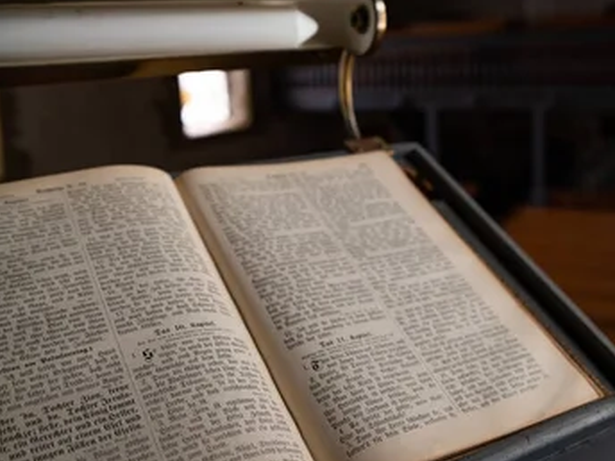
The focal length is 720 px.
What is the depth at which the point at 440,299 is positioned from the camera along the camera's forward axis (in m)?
1.04

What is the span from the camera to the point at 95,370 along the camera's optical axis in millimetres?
820

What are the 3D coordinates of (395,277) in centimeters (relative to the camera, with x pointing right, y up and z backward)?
(13, -7, -105)

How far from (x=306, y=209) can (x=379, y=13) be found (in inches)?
15.8

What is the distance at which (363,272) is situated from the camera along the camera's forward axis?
41.3 inches

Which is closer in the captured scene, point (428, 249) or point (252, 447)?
point (252, 447)

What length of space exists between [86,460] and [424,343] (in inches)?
17.0

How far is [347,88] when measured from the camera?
4.60ft

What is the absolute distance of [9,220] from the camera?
3.20ft

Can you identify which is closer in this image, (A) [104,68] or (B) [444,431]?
(B) [444,431]

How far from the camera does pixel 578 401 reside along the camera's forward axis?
92 centimetres

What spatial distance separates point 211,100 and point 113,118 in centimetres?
142

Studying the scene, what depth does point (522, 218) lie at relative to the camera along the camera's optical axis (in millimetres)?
4968

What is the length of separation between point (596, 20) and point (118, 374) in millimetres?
6249

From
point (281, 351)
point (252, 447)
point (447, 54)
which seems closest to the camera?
point (252, 447)

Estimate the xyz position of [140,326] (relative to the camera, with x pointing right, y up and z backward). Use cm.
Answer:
(-19, -11, -87)

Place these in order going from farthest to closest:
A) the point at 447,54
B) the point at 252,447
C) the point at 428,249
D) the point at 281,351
the point at 447,54 → the point at 428,249 → the point at 281,351 → the point at 252,447

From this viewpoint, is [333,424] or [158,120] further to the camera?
[158,120]

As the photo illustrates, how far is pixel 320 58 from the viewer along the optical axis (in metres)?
1.38

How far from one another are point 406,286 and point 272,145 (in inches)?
286

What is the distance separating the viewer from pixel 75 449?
2.44 feet

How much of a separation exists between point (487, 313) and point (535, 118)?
5825 mm

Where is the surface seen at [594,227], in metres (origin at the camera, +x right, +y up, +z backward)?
(1.91, 0.02, -4.65)
